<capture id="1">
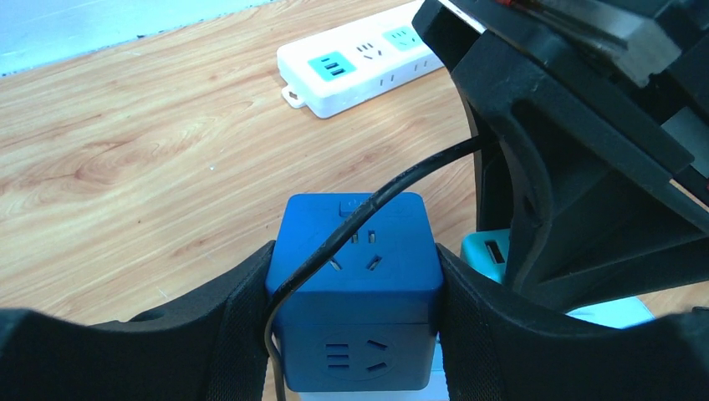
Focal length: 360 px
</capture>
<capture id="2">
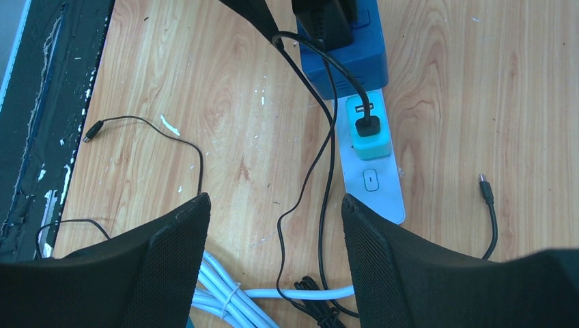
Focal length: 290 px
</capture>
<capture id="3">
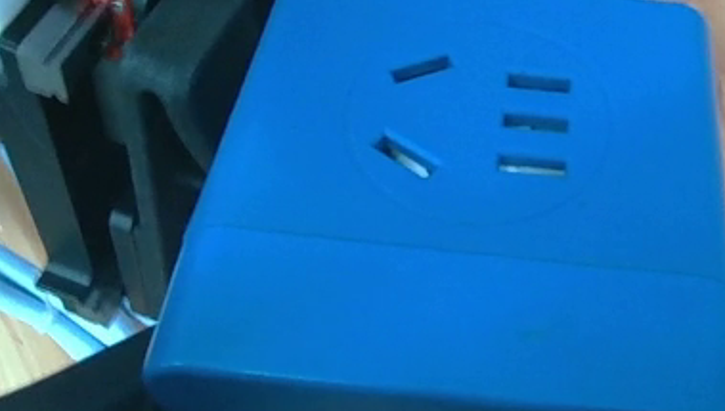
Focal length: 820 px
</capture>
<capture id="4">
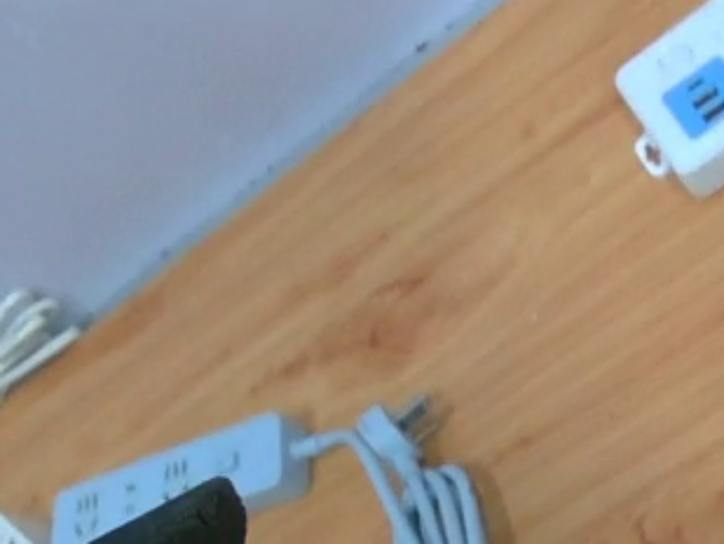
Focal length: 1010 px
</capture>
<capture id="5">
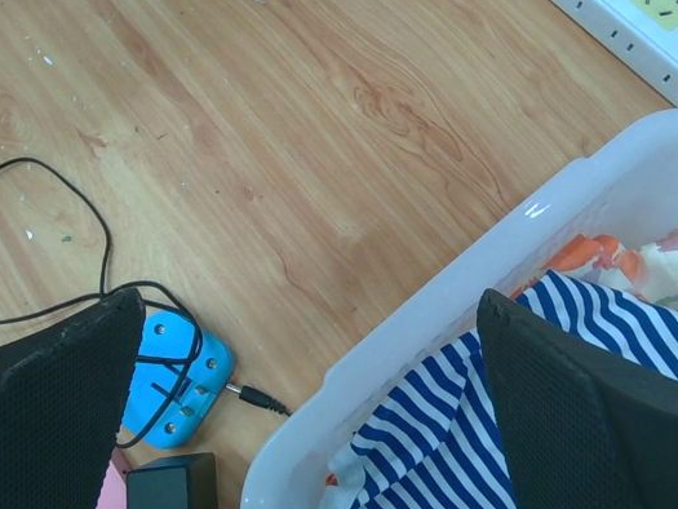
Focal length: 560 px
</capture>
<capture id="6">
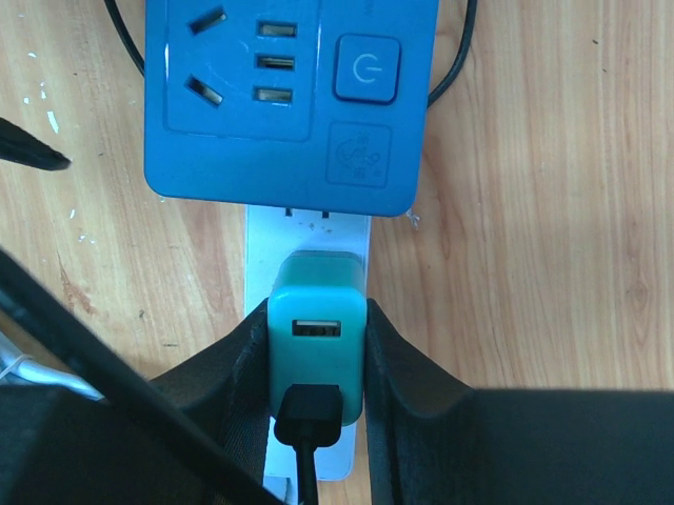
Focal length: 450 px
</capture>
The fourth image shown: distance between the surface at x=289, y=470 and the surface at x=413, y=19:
0.294 meters
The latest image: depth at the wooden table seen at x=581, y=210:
0.181 meters
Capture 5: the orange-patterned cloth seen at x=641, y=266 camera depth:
0.271 meters
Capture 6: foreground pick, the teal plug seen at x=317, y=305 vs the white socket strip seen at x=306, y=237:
the teal plug
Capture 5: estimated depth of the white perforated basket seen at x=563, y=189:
0.229 meters
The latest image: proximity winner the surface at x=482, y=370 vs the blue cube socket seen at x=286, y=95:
the blue cube socket seen at x=286, y=95
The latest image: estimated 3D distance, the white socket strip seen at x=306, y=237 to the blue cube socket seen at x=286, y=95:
0.062 meters
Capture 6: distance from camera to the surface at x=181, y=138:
0.094 meters
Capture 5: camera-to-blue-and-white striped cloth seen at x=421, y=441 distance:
0.242 meters
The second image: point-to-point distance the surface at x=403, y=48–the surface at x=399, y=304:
0.274 meters
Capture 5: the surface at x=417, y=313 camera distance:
0.221 meters
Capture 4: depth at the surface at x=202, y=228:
0.716 meters
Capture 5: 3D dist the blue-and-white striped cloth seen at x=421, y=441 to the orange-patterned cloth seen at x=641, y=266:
0.137 meters
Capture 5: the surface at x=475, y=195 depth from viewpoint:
0.340 meters
